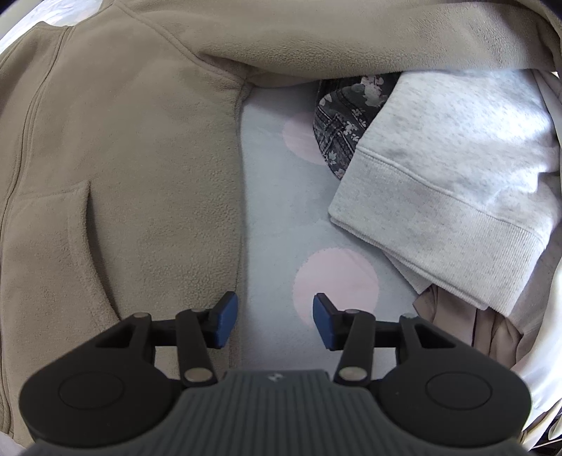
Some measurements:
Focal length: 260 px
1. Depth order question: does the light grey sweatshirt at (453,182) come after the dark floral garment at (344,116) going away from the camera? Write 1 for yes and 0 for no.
0
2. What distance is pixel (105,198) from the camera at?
around 18 cm
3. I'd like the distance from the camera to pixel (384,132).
around 16 cm
